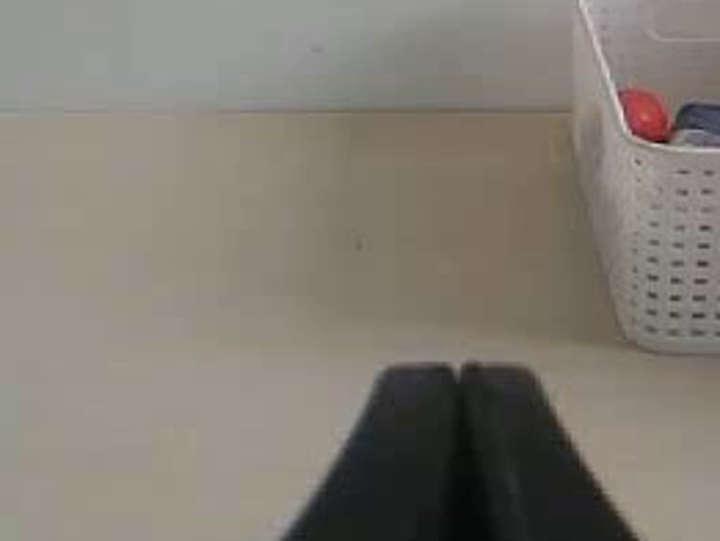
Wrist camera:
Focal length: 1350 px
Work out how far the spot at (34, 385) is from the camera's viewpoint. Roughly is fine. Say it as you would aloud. Five hundred six millimetres
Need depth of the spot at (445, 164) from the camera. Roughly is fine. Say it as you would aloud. Six hundred fifty millimetres
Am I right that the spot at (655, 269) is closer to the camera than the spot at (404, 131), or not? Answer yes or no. Yes
